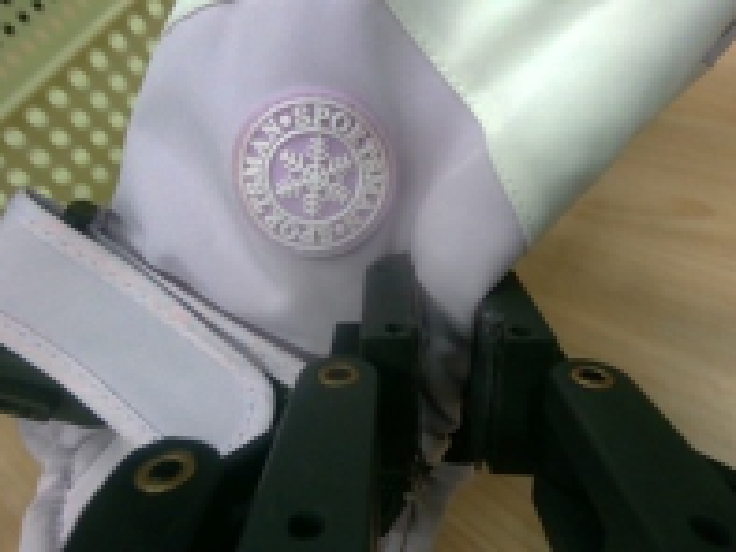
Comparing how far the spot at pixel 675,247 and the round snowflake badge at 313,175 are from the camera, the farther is the spot at pixel 675,247.
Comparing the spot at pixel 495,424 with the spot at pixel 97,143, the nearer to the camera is the spot at pixel 495,424.
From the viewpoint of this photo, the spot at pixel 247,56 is 8.8 centimetres away.
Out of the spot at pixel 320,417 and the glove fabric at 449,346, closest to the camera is the spot at pixel 320,417.
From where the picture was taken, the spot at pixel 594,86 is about 7.9 centimetres away.
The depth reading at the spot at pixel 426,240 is 9.0 centimetres.
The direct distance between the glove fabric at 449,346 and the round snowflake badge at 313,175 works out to 4.0 centimetres.
